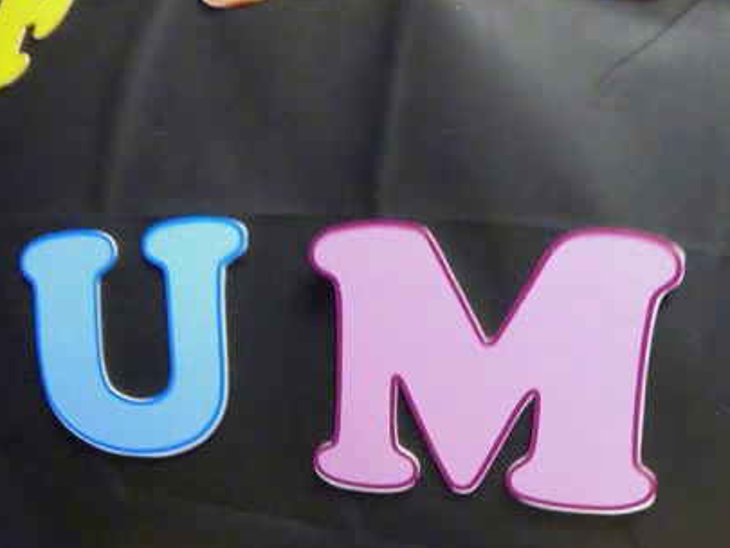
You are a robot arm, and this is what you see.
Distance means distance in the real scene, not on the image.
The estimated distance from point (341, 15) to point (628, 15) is 30.2 cm.
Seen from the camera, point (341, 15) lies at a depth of 60.1 cm.
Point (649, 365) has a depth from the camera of 48.8 cm.
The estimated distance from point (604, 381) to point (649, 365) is 4.8 cm.
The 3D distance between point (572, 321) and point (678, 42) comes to 36.0 cm.
